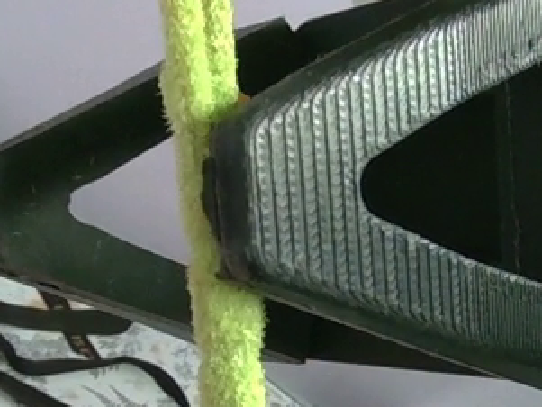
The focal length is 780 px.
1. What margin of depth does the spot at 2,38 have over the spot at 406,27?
80.9 centimeters
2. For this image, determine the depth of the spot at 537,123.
11.3 centimeters
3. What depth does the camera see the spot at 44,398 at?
59.2 centimeters
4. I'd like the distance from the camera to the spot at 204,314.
7.8 centimeters
